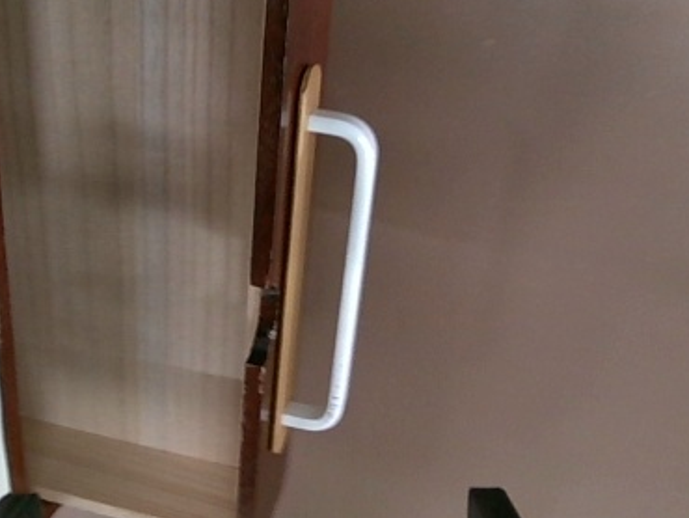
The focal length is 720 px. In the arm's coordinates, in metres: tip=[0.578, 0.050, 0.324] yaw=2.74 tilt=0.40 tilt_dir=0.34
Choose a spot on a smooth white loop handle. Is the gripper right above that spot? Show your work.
Smooth white loop handle: pixel (300, 416)
Spot straight below the gripper: (439, 104)
Gap right in the image ~ -0.043 m
Gap up in the image ~ -0.131 m
Image right, in the arm's axes = (cos(yaw), sin(yaw)) = (cos(2.74), sin(2.74)) = (-0.920, 0.391)
Image up, in the arm's axes = (-sin(yaw), cos(yaw)) = (-0.391, -0.920)
Move = gap right * image right + gap up * image up = -0.043 * (-0.920, 0.391) + (-0.131) * (-0.391, -0.920) = (0.091, 0.104) m
New position = tip + move = (0.578, 0.050) + (0.091, 0.104) = (0.669, 0.154) m
Length of the move = sqrt(0.091**2 + 0.104**2) = 0.138 m
Lined up (within 0.02 m)? 0.138 >= 0.02, so no
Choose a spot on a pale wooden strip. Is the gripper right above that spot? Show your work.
Pale wooden strip: pixel (183, 490)
Spot straight below the gripper: (439, 104)
Gap right in the image ~ -0.116 m
Gap up in the image ~ -0.202 m
Image right, in the arm's axes = (cos(yaw), sin(yaw)) = (cos(2.74), sin(2.74)) = (-0.920, 0.391)
Image up, in the arm's axes = (-sin(yaw), cos(yaw)) = (-0.391, -0.920)
Move = gap right * image right + gap up * image up = -0.116 * (-0.920, 0.391) + (-0.202) * (-0.391, -0.920) = (0.186, 0.140) m
New position = tip + move = (0.578, 0.050) + (0.186, 0.140) = (0.764, 0.190) m
Length of the move = sqrt(0.186**2 + 0.140**2) = 0.233 m
Lined up (within 0.02 m)? 0.233 >= 0.02, so no
